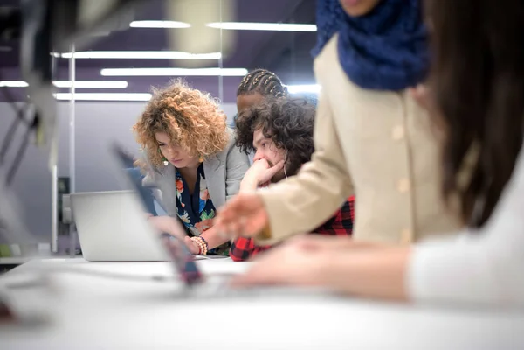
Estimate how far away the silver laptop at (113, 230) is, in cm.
156.8
